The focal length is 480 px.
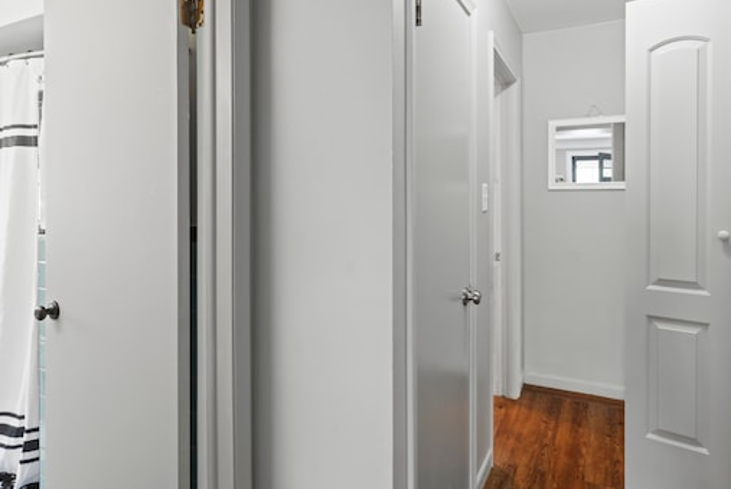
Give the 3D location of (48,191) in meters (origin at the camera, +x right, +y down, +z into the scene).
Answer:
(-1.17, -0.19, 1.83)

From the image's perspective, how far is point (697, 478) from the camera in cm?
188

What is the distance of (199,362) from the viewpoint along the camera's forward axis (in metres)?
1.43

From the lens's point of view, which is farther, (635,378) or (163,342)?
(635,378)

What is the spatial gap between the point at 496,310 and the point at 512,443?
0.99 m

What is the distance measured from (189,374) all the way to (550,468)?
74.1 inches

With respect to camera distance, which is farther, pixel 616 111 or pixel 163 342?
pixel 616 111

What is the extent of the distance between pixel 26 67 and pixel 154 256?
1.59 metres

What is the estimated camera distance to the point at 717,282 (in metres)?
1.85

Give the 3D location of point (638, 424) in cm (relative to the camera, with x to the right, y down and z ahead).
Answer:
(119, 79, 205)

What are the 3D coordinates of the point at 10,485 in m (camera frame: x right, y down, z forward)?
(-1.66, 1.13, 2.25)

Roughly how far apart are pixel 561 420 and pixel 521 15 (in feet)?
8.53

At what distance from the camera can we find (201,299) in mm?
1413

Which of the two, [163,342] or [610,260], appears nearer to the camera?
[163,342]

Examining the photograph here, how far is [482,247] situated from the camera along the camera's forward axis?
222cm

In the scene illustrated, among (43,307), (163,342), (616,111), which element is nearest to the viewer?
(163,342)

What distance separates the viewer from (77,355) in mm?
1691

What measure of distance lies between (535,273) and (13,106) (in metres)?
3.31

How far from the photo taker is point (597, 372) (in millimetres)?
3379

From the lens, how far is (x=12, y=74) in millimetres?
2399

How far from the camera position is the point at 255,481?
1.40 meters

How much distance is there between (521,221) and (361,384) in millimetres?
2627

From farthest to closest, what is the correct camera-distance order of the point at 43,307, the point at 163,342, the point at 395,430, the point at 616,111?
1. the point at 616,111
2. the point at 43,307
3. the point at 163,342
4. the point at 395,430
